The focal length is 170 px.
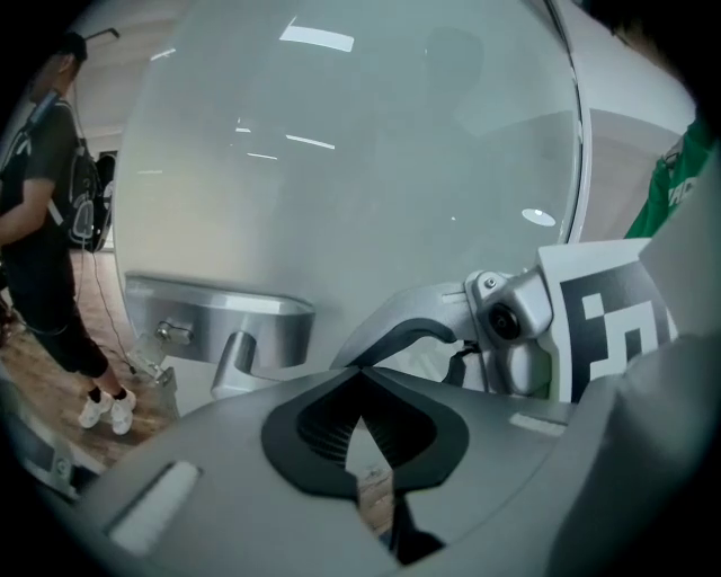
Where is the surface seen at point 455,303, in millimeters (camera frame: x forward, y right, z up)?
(91, 54, -11)

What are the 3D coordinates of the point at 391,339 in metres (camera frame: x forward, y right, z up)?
(0.101, 0.018, -0.034)

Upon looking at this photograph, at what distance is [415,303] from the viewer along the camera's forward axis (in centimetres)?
10.0

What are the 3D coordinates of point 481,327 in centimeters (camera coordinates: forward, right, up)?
(8.0, 6.5, -2.3)

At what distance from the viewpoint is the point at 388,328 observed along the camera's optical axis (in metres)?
0.099

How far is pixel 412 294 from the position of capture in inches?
4.04

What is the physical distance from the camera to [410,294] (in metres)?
0.103

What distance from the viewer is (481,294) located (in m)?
0.077

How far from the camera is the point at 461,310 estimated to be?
0.088 meters

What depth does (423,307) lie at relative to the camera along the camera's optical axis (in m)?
0.098

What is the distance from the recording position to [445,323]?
0.091 metres

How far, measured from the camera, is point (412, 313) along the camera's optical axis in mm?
98
